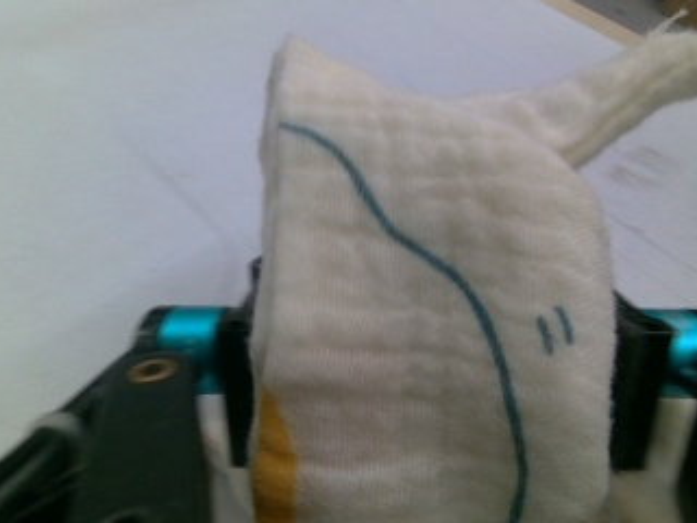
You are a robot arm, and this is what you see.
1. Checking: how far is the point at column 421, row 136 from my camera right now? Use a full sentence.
The point at column 421, row 136 has a depth from the camera of 6.6 cm.
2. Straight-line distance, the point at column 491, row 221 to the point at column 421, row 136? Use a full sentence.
The distance separating the point at column 491, row 221 and the point at column 421, row 136 is roughly 1.5 cm.
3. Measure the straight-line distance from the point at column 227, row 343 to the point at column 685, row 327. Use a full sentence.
Measured point to point, the point at column 227, row 343 and the point at column 685, row 327 are 7.7 cm apart.
